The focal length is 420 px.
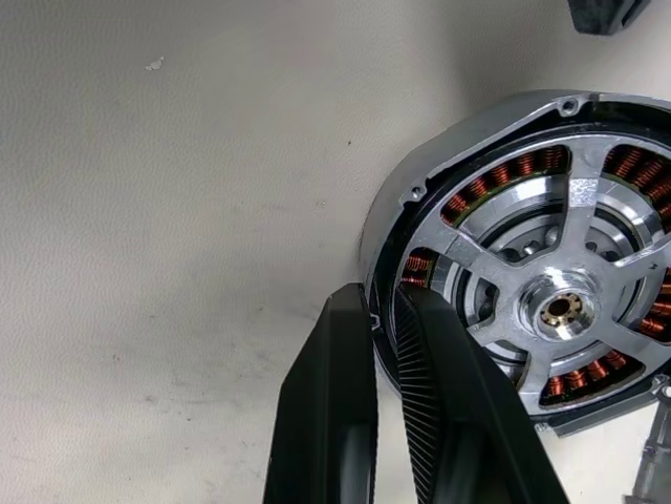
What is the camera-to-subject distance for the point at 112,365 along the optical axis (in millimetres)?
116

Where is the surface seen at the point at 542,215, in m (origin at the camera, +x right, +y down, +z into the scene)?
(0.049, -0.008, 0.095)

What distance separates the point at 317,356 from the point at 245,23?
0.240ft

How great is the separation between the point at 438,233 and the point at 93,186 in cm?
8.0

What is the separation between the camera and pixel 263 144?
0.102 m

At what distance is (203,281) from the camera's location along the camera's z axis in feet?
0.372

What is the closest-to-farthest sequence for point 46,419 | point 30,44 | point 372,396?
point 372,396
point 30,44
point 46,419

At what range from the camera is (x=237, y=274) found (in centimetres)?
11.5

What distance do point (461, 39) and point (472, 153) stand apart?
39mm

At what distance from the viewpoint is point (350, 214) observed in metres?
0.115

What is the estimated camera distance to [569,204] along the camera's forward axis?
3.52 inches

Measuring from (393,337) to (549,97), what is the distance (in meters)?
0.064

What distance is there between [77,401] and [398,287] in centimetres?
9.7

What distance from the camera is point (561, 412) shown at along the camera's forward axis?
115mm

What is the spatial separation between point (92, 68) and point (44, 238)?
4.1cm

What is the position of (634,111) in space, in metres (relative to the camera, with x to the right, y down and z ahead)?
(0.065, -0.030, 0.088)

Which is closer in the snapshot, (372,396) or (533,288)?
(372,396)

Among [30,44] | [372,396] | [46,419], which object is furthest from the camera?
[46,419]

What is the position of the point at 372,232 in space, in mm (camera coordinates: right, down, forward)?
(10, -5, 100)

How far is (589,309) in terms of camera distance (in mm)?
98

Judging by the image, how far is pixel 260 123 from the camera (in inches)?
3.95

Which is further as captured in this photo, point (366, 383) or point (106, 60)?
point (106, 60)
